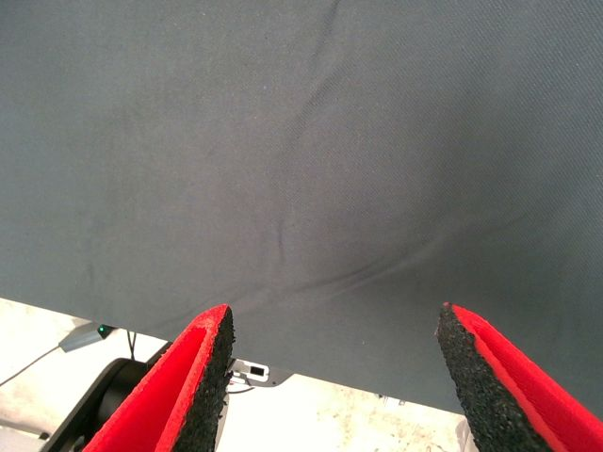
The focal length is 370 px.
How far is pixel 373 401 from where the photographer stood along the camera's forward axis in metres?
1.319

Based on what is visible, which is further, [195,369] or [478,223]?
[478,223]

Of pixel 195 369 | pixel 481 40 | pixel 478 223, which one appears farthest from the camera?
pixel 478 223

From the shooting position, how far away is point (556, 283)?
18.6 centimetres

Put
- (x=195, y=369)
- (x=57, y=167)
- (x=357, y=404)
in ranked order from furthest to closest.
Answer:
(x=357, y=404)
(x=57, y=167)
(x=195, y=369)

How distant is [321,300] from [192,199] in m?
0.094

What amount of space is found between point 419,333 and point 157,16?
0.214m

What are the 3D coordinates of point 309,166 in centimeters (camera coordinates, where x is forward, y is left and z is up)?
(18.5, -0.2, 3.4)

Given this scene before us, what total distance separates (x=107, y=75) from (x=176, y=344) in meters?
0.164

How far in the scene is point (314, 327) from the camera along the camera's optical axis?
221 millimetres

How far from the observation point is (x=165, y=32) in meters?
0.170

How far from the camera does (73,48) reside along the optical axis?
0.590 feet

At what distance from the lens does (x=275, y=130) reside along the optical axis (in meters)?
0.181

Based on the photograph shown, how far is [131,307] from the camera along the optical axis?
0.778 ft

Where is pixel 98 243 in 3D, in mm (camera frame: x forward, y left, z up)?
(222, 127, -6)

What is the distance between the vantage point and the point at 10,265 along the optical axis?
9.43 inches

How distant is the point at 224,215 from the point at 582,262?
0.187m

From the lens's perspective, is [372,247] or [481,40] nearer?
[481,40]

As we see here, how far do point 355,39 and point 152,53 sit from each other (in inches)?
3.86

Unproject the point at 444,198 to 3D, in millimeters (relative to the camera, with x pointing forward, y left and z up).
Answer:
(180, -69, 17)

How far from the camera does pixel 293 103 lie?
0.174 metres

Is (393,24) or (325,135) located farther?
(325,135)

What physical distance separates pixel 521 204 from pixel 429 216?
1.71 inches
